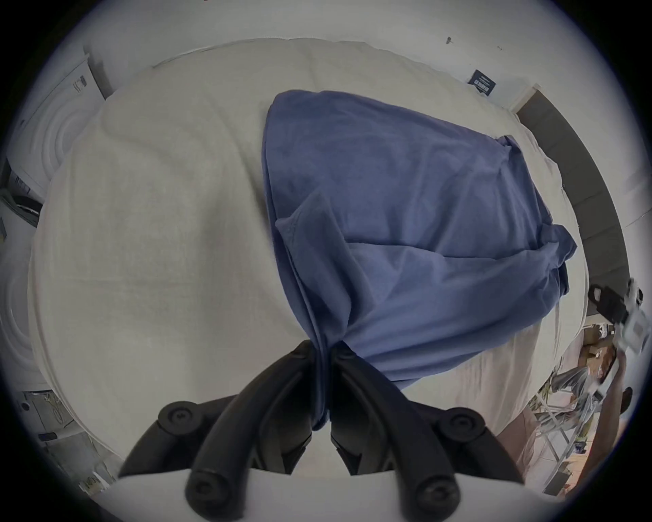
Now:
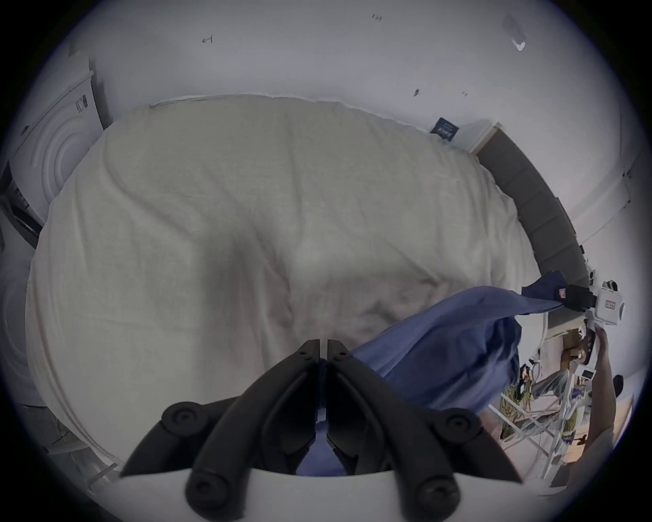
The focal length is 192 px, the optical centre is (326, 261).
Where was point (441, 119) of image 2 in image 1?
[477, 72]
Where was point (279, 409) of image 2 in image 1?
on the gripper
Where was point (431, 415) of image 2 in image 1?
on the gripper
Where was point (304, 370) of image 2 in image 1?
on the gripper
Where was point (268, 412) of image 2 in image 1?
on the gripper
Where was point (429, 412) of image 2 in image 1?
on the gripper
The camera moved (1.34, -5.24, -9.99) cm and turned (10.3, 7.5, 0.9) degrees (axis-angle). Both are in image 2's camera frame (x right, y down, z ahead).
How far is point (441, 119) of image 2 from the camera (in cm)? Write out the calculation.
In image 1: (477, 72)
Lens distortion: too large to triangulate
Depth by eye ≈ 77.7 cm
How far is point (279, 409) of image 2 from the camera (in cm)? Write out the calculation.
In image 1: it moves with the camera, so can't triangulate
Depth by eye ≈ 5.4 cm
